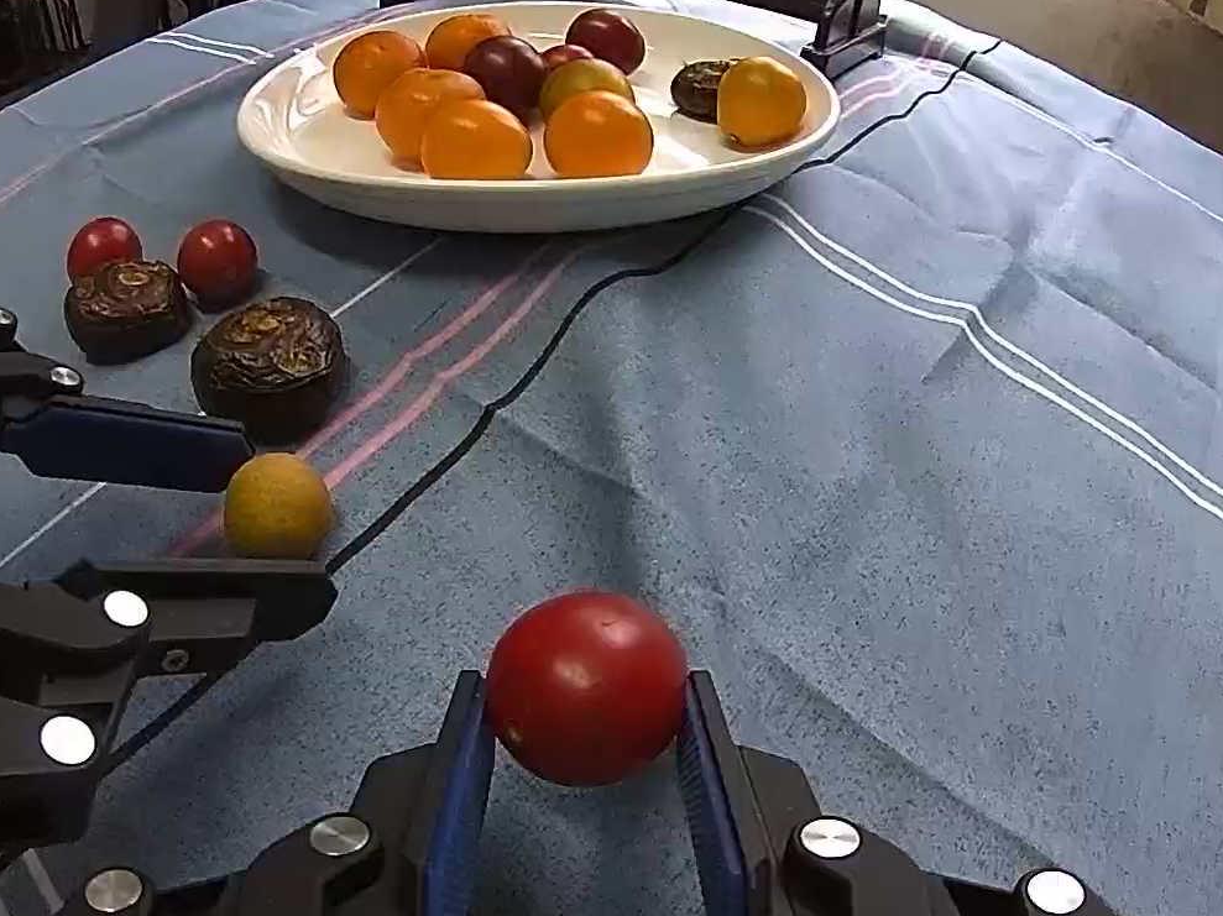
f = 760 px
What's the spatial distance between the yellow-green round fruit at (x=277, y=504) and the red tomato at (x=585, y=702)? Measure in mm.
87 millimeters
